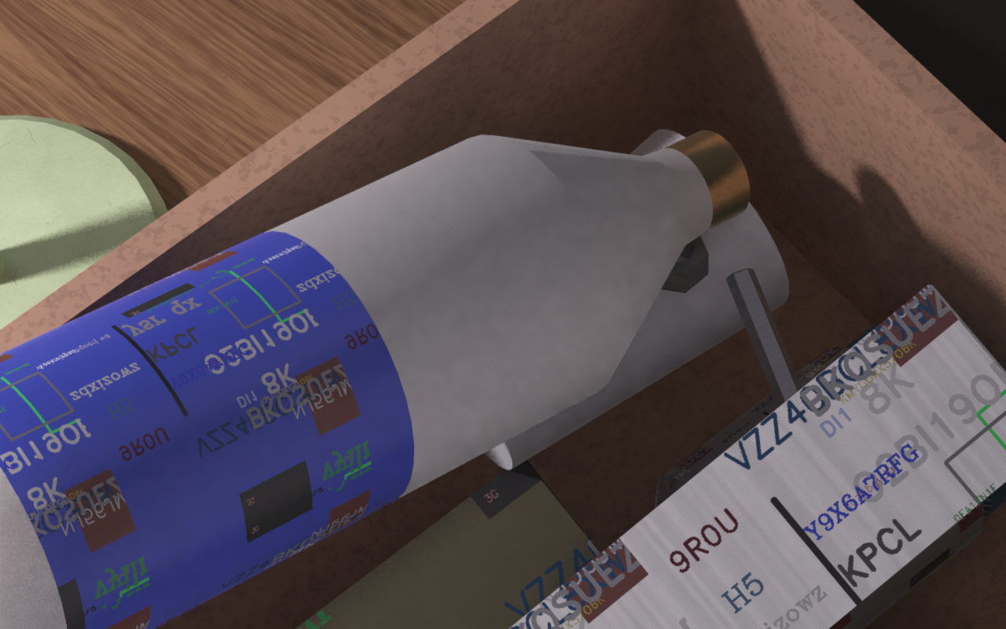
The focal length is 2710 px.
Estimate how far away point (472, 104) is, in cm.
89.3
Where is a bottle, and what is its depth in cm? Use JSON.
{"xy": [329, 369], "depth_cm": 75.4}
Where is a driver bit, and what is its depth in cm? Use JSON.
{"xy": [764, 335], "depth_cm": 84.6}
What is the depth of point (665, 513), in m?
0.679
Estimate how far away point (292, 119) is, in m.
1.054
